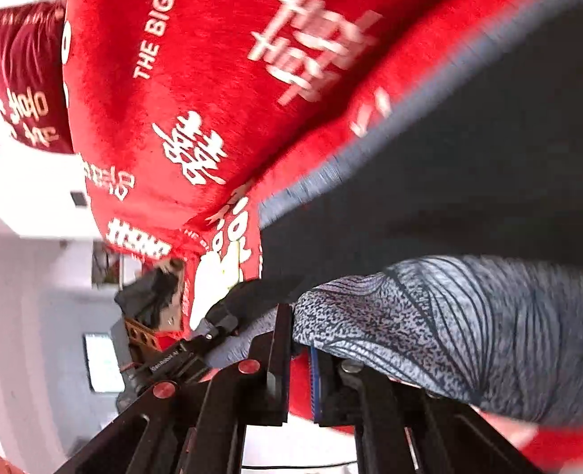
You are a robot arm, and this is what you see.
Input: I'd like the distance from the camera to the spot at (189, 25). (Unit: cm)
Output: It's 27.8 cm away.
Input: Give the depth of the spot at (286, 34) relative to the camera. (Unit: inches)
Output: Its depth is about 10.7 in.
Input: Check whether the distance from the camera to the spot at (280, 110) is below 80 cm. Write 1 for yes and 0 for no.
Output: 1
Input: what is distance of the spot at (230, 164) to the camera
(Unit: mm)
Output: Close to 526 mm.
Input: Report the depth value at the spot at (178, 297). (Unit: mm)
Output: It's about 1360 mm away.
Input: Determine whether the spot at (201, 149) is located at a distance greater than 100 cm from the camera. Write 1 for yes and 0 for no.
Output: 0
